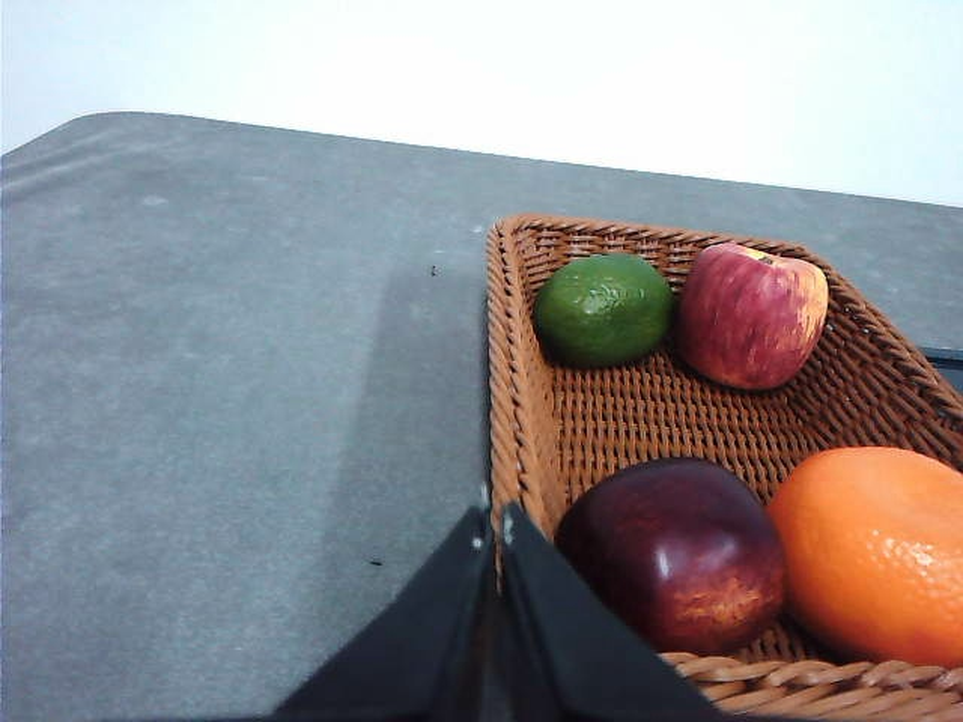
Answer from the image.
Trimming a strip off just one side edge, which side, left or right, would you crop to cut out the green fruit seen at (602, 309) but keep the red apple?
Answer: left
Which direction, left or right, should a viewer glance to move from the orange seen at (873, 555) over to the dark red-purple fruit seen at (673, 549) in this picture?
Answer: left
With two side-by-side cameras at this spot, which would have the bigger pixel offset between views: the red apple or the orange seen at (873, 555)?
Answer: the orange
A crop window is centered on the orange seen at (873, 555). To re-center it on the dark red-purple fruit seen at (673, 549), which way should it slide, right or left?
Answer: left
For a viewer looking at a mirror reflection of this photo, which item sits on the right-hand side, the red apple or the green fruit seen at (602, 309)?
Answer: the green fruit
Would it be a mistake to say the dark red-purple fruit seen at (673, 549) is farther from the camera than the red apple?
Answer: yes
